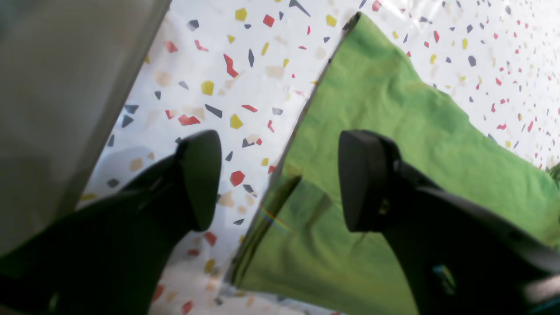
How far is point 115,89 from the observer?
18.4 centimetres

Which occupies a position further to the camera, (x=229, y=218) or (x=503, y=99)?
(x=503, y=99)

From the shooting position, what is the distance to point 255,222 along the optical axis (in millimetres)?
227

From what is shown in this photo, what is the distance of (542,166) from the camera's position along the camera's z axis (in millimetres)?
366

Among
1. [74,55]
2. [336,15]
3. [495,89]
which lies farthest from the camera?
[495,89]

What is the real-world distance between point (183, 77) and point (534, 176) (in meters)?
0.504

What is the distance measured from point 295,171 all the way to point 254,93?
0.276 ft

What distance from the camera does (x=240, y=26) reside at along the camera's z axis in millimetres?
213

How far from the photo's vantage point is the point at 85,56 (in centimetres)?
17.7

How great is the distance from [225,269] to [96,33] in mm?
220

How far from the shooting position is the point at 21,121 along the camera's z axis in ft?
0.552

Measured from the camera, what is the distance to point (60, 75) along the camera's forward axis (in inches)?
6.82

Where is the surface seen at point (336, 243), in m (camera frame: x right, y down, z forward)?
(0.056, 0.089, 0.254)

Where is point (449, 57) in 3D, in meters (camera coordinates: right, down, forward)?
(0.205, -0.127, 0.293)

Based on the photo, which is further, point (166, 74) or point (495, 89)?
point (495, 89)

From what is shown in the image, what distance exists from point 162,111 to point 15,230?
13.6cm

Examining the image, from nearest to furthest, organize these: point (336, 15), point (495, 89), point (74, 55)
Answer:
point (74, 55), point (336, 15), point (495, 89)

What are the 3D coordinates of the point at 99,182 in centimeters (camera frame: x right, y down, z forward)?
(-13.8, 1.7, 17.6)

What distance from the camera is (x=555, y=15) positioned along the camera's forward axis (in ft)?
1.207

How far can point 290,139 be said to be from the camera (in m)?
0.233

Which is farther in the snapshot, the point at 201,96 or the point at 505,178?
the point at 505,178

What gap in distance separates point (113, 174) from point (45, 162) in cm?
4.9

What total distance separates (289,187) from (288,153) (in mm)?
34
